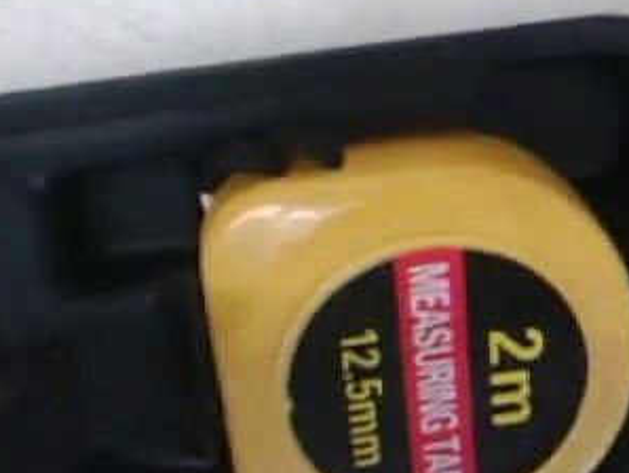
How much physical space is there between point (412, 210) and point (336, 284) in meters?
0.013

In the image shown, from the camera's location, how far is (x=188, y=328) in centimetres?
14.3

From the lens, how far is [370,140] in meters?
0.133

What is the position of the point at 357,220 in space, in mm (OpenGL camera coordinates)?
(5, 2, -126)

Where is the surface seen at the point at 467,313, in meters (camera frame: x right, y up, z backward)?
(0.019, -0.010, -0.130)

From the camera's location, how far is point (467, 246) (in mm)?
127

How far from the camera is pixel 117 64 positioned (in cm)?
15.7

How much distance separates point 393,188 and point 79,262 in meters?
0.047

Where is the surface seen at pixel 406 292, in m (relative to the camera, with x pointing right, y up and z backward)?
(0.011, -0.007, -0.129)

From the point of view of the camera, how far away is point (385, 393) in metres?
0.134

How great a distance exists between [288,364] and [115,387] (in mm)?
28

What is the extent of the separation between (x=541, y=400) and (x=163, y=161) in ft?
0.194

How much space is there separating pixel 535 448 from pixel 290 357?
3.4 cm

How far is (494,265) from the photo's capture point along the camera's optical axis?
128 millimetres

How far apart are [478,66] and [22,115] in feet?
0.192

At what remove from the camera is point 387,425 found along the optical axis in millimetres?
135

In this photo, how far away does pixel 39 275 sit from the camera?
5.59 inches

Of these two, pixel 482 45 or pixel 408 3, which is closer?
pixel 482 45

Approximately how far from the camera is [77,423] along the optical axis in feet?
0.389
